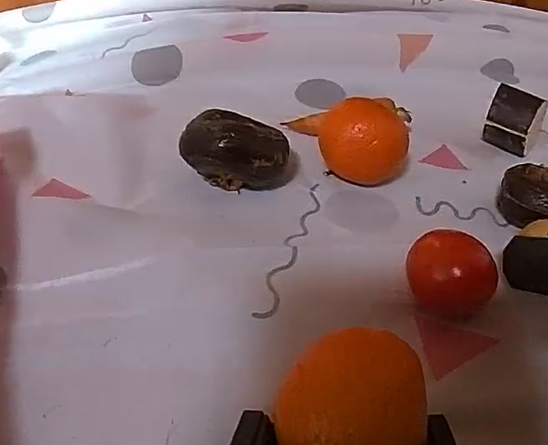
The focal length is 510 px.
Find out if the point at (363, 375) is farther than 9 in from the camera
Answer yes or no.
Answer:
No
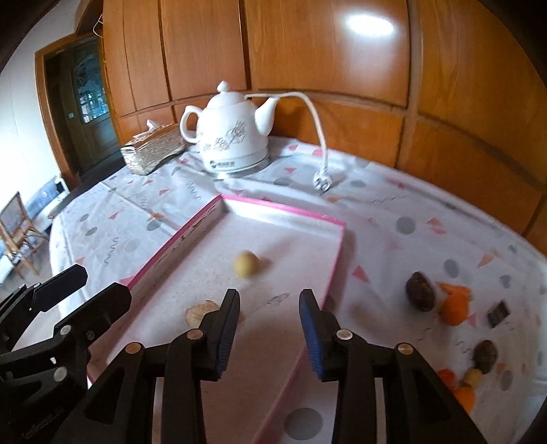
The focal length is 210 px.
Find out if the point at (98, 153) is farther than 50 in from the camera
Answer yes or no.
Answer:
Yes
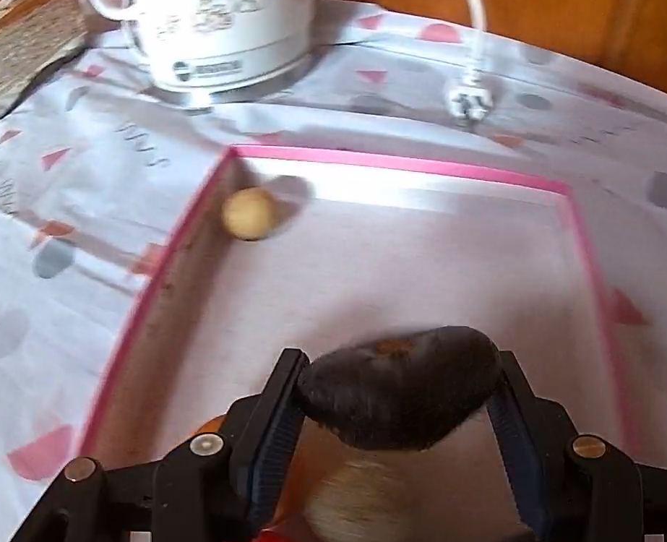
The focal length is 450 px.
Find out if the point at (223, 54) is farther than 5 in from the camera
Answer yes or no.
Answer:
Yes
